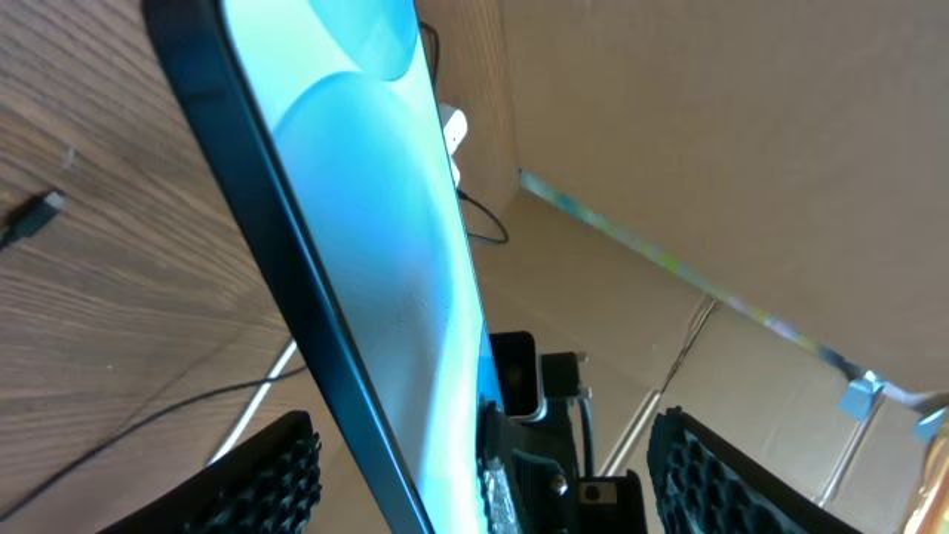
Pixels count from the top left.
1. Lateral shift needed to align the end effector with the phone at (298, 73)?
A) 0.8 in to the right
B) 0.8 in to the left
B)
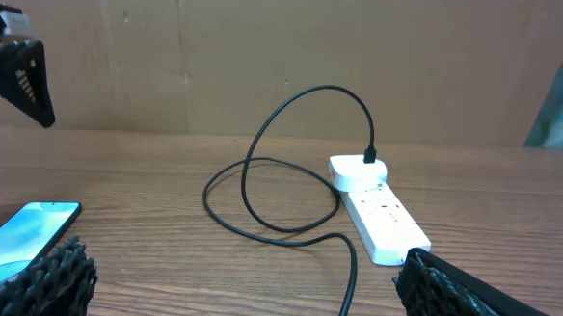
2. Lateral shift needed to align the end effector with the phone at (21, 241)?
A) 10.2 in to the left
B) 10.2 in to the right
A)
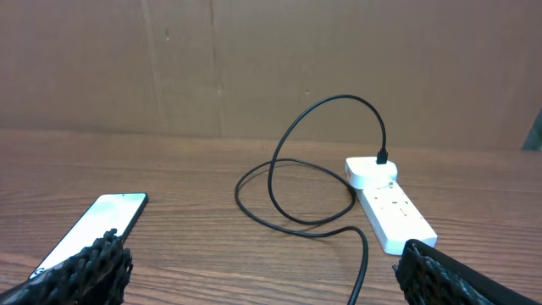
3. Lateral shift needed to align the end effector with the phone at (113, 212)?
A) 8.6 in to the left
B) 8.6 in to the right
A)
